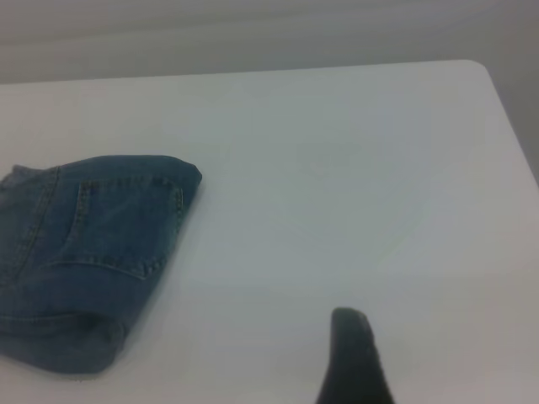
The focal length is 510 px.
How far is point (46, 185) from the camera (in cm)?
56.0
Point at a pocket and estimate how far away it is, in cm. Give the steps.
Location: (128, 218)
Opposite edges: (75, 216), (177, 232)
Size in pixels = sqrt((177 - 75)**2 + (232 - 216)**2) = 103 px
Real size ~ 10.3 cm
Depth = focal length * real size / size in pixels = 510 * 10.3 / 103 = 51.0 cm
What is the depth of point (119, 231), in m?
0.51
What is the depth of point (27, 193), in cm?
55.8
